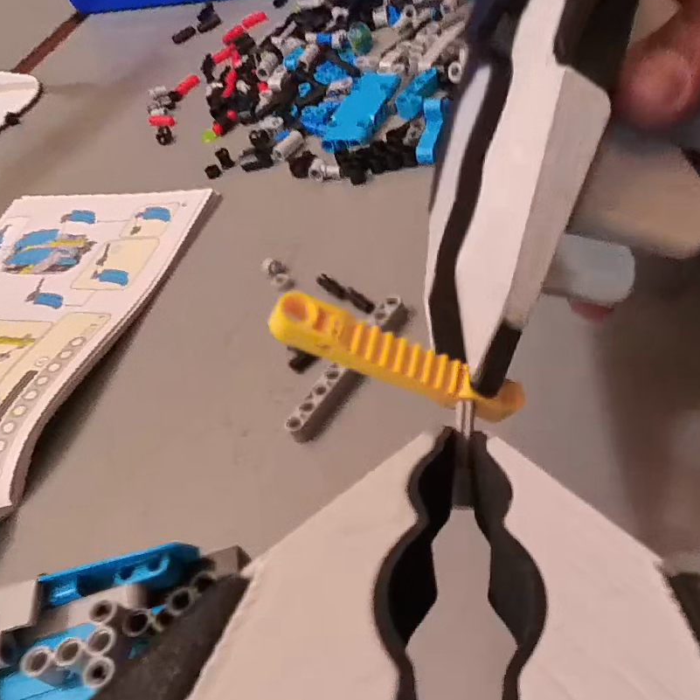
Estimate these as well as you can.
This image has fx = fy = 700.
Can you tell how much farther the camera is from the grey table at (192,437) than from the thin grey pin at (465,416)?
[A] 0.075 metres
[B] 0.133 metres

[B]

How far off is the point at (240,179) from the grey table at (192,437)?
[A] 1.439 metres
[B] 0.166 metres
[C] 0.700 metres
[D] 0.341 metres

[B]

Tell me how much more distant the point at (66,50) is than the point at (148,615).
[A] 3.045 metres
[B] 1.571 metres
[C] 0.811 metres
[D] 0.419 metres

[D]

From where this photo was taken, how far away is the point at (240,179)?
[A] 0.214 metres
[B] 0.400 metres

[B]

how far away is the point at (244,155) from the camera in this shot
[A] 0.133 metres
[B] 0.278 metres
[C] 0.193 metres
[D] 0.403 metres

[D]

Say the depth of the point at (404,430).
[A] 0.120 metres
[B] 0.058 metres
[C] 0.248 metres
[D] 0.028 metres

[C]

